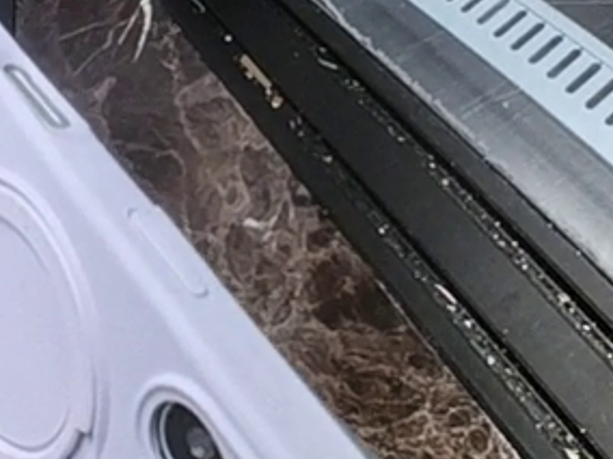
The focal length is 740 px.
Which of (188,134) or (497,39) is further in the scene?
(188,134)

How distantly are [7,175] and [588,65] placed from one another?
22.8cm

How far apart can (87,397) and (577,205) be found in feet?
0.626

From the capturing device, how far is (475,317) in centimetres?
25.2

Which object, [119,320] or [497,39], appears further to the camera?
[497,39]

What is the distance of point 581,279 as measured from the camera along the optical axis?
0.776 ft

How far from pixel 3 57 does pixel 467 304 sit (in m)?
0.183

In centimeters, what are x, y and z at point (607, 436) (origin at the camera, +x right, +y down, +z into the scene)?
(9.2, 6.6, 21.1)

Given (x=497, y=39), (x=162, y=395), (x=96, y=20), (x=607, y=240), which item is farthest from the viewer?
(x=96, y=20)

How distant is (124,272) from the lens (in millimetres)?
101

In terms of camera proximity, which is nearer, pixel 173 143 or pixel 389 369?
pixel 389 369

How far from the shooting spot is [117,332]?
0.341 feet

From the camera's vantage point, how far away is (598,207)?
0.797 feet

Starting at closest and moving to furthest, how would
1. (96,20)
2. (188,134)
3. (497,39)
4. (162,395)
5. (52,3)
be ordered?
(162,395) → (497,39) → (188,134) → (96,20) → (52,3)

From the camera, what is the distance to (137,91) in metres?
0.374

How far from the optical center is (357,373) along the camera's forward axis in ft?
0.839

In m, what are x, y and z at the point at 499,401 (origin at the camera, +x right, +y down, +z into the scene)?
(0.062, 0.057, 0.231)

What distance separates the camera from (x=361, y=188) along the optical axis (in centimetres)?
29.7

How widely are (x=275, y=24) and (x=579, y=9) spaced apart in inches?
5.85

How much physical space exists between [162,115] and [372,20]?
113 mm

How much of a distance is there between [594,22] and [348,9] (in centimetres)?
11.6

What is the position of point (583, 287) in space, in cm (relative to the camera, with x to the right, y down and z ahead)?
(9.2, 2.1, 23.5)

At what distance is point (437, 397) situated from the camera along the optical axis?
24.0cm
